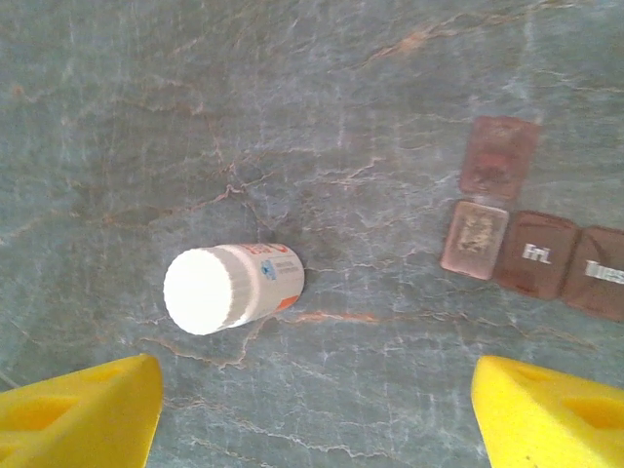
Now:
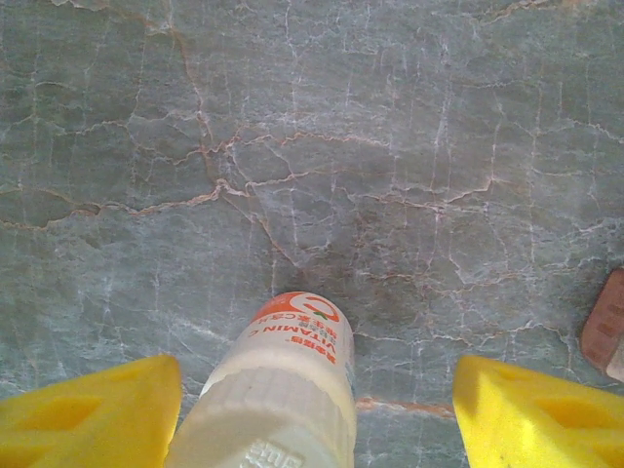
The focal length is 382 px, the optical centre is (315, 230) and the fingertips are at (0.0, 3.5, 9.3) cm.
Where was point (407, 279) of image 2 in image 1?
[332, 229]
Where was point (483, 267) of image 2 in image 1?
[378, 215]
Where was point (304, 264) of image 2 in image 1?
[275, 228]
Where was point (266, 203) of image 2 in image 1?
[252, 194]
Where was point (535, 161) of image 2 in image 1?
[399, 143]
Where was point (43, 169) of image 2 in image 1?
[147, 194]
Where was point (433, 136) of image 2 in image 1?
[337, 140]
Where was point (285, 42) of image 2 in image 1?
[255, 105]
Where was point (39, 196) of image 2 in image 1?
[145, 209]
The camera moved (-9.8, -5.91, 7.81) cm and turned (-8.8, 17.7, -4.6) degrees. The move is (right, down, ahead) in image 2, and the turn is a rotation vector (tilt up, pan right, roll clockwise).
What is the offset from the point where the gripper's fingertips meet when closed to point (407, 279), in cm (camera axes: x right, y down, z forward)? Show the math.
In image 1: (332, 229)
Lens distortion: small
Without the rotation = (332, 229) rotated by (8.8, -17.7, 4.6) degrees = (213, 165)
Parallax in x = 213 − 407 = -194 px
Pixels from centre = 213 − 315 = -102 px
Depth = (focal length × move right − pixels from centre × move ahead) / parallax = (382 × (-9.8) − (-102) × 7.81) / (-194) = (-3743.6 − (-796.62)) / (-194) = -2946.98 / (-194) = 15.2 cm
Right of the camera = (x − centre x) × depth / focal length = (407 − 315) × 15.2 / 382 = 3.7 cm
Down from the camera = (y − centre y) × depth / focal length = (279 − 230) × 15.2 / 382 = 1.9 cm
From the fingertips = (right, down, depth) − fingertips = (3.7, 1.9, 15.2) − (0.0, 3.5, 9.3) = (3.7, -1.6, 5.9) cm
Between the fingers? no
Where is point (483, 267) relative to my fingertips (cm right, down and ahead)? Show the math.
In image 1: (378, 215)
Lens distortion: small
Without the rotation = (378, 215) rotated by (8.8, -17.7, 4.6) degrees = (262, 156)
Parallax in x = 262 − 483 = -221 px
Pixels from centre = 262 − 315 = -53 px
Depth = (focal length × move right − pixels from centre × move ahead) / parallax = (382 × (-9.8) − (-53) × 7.81) / (-221) = (-3743.6 − (-413.93)) / (-221) = -3329.67 / (-221) = 15.1 cm
Right of the camera = (x − centre x) × depth / focal length = (483 − 315) × 15.1 / 382 = 6.6 cm
Down from the camera = (y − centre y) × depth / focal length = (267 − 230) × 15.1 / 382 = 1.5 cm
From the fingertips = (right, down, depth) − fingertips = (6.6, 1.5, 15.1) − (0.0, 3.5, 9.3) = (6.6, -2.0, 5.8) cm
Between the fingers? no
